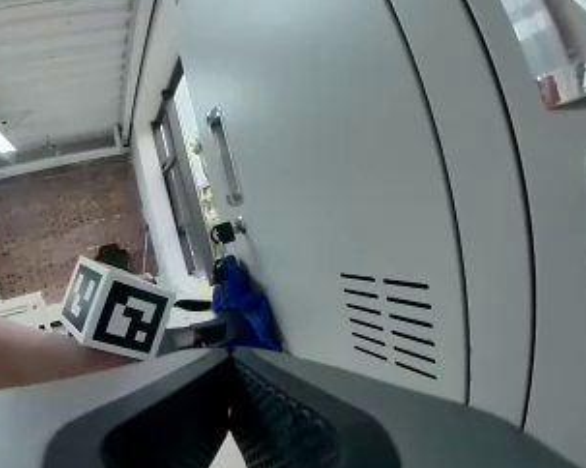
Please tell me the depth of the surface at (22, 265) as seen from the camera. 2.96 m from the camera.
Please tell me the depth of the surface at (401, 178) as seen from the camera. 0.14 m from the camera.
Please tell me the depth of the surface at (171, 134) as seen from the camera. 2.99 m from the camera.
